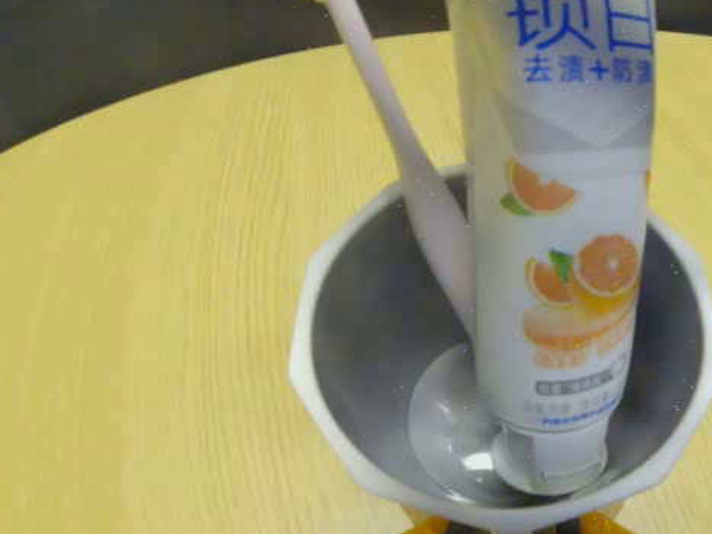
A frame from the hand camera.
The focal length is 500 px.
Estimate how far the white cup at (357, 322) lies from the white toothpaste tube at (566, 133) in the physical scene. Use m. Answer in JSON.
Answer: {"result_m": 0.065}
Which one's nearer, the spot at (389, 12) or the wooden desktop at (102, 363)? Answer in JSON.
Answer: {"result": "wooden desktop at (102, 363)"}
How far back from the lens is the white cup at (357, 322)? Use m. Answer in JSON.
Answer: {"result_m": 0.108}
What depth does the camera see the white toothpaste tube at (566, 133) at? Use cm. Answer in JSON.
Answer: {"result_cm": 6.3}
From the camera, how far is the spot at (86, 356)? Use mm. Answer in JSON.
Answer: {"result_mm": 223}
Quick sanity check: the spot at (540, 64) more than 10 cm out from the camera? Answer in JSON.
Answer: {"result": false}
